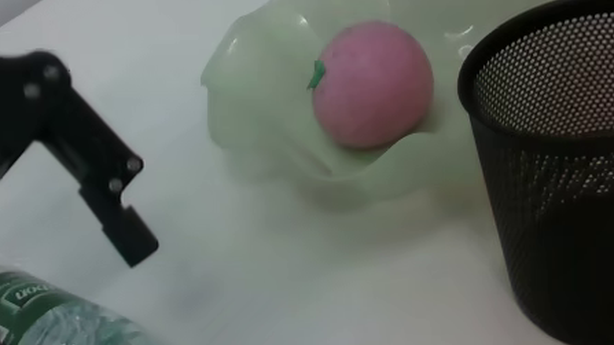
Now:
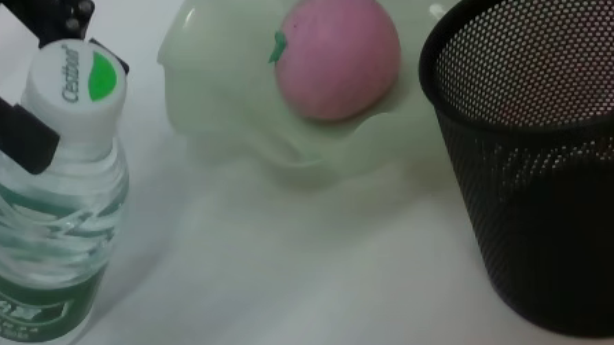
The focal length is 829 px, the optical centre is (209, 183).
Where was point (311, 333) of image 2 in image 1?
[340, 342]
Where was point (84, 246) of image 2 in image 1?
moved
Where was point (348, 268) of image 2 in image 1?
[378, 283]
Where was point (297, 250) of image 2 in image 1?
[328, 266]
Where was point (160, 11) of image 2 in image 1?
[200, 45]
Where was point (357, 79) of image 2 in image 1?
[393, 107]
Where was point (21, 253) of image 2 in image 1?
moved
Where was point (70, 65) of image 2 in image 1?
moved
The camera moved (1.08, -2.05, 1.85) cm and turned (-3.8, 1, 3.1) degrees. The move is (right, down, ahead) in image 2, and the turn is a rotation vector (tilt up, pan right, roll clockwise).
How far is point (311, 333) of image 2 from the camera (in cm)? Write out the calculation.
Same point in image 1: (340, 342)
Lens distortion: small
Corrected for the turn = (340, 342) rotated by (3.8, -1, -3.1) degrees = (331, 279)
Disparity in y = 279 − 333 = -54 px
Pixels from centre = 279 − 183 = 96 px
Depth = (focal length × move down − pixels from centre × move ahead) / disparity = (829 × (-2.05) − 96 × 1.85) / (-54) = (-1699.45 − 177.6) / (-54) = -1877.05 / (-54) = 34.8 cm
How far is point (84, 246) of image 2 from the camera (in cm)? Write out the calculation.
Same point in image 1: it moved, so can't triangulate
Depth ≈ 32.0 cm
